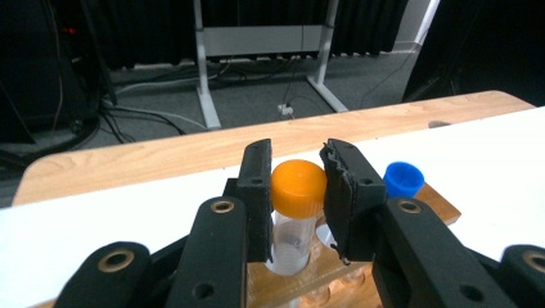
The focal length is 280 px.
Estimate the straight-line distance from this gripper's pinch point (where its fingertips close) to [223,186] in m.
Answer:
0.171

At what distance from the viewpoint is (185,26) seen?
1.799 m

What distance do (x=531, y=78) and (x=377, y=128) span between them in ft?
3.192

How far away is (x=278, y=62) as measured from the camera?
6.948ft

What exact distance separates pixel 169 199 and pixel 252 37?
145.1 centimetres

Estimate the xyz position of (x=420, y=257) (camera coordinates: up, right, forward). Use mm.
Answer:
(-20, 28, 53)

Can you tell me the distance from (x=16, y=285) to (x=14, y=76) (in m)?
1.182

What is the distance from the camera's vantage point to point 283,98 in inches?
66.14

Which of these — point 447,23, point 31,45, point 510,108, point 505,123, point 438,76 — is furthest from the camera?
point 438,76

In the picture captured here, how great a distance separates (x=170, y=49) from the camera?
6.061 feet

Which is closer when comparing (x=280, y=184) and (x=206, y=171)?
(x=280, y=184)

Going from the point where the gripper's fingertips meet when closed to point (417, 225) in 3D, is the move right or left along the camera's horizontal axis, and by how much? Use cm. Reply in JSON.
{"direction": "right", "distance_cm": 2.2}

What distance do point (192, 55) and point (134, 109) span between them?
0.660 m

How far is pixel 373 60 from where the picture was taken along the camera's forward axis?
2318 millimetres

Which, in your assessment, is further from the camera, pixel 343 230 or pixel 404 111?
pixel 404 111

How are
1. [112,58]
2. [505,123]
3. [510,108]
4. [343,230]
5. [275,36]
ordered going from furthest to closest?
[112,58], [275,36], [510,108], [505,123], [343,230]

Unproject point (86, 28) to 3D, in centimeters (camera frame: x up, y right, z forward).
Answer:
(49.1, -72.4, 108.3)

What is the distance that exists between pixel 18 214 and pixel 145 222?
0.350ft

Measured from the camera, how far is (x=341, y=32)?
212.3 cm

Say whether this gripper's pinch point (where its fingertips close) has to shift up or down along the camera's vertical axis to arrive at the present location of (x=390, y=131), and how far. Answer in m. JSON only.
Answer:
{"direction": "up", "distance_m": 0.040}

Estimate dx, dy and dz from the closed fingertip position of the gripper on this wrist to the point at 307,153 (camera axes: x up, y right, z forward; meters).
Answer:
(0.007, 0.032, 0.215)

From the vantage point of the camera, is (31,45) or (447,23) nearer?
(31,45)

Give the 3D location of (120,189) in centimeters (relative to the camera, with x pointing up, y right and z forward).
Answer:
(-3.4, -14.3, 26.3)

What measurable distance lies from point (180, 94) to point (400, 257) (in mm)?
1735

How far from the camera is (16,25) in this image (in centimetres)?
93.7

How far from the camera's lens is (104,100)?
150.5 cm

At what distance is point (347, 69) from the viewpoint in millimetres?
2106
